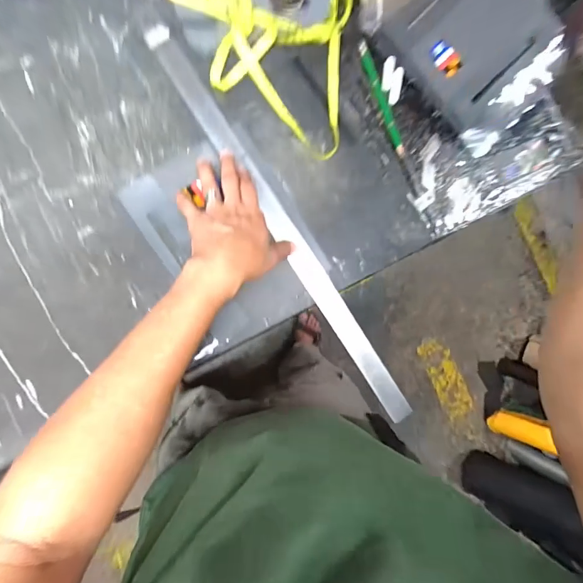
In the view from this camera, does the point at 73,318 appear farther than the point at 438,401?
No

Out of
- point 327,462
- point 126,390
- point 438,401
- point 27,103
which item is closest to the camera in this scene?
point 126,390

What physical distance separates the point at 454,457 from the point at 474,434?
131mm

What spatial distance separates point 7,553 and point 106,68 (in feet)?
1.587

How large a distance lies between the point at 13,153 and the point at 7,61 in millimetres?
107

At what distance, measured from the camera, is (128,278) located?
0.434 meters

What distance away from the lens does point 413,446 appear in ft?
4.858

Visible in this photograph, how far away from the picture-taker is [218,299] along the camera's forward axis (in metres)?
0.327

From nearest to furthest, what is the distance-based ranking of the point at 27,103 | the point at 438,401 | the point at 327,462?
1. the point at 327,462
2. the point at 27,103
3. the point at 438,401

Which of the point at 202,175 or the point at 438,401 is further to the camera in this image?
the point at 438,401

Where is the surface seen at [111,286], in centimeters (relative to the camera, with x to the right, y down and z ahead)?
(-21.4, -0.6, 42.9)

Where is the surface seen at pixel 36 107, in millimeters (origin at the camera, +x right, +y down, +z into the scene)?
(-297, -214, 421)

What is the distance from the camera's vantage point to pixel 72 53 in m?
0.431

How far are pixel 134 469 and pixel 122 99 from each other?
0.414 meters

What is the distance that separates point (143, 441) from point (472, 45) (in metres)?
0.632

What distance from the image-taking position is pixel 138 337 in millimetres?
293

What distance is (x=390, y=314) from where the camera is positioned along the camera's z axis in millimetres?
1430

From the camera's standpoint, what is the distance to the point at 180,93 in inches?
17.60

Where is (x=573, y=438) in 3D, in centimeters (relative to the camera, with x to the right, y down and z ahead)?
(18.9, 9.9, 24.3)

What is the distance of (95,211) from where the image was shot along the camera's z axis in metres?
0.431

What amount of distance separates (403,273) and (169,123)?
113.4 cm

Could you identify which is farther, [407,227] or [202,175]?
[407,227]

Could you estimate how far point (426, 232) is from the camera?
51.1 cm
